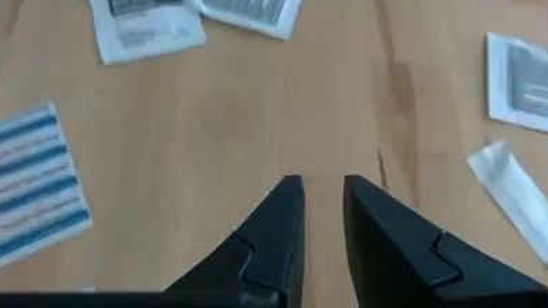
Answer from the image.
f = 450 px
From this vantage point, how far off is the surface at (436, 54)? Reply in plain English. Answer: From where the picture was taken, the surface at (436, 54) is about 9.2 in away.
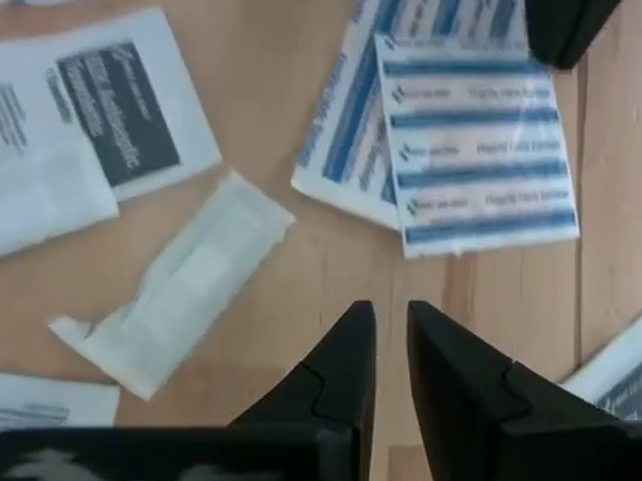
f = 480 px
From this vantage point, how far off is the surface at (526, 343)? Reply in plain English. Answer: From where the picture was taken, the surface at (526, 343) is about 5.5 in away.
